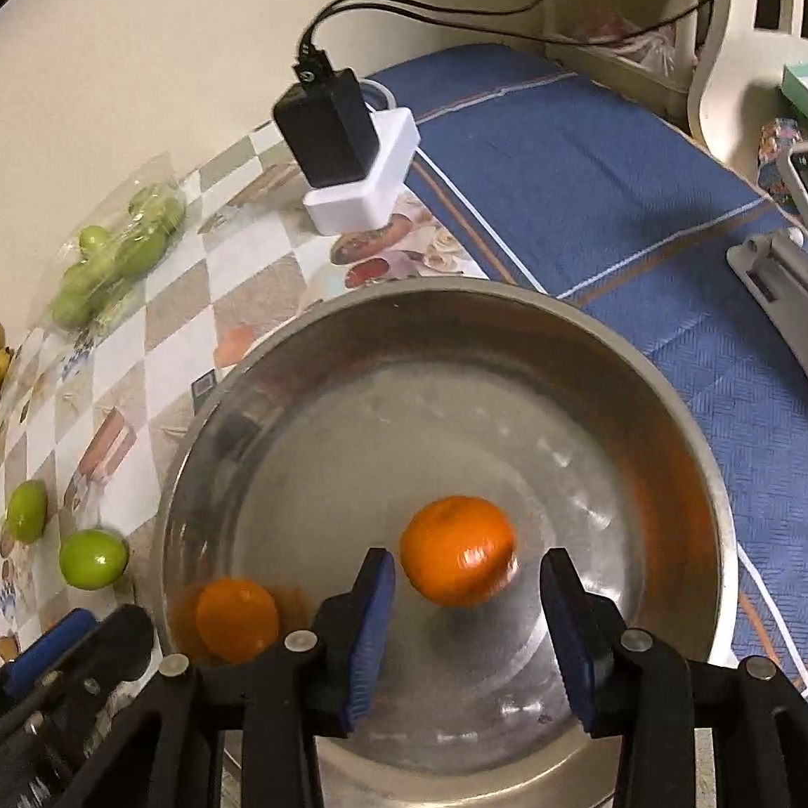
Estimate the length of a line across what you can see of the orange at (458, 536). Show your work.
Real size ≈ 3.6 cm
Endpoints: (458, 495), (458, 607)
Size in the image = 607 − 495 = 112 px
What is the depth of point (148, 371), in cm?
23.6
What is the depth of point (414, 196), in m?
0.241
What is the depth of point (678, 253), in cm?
19.6
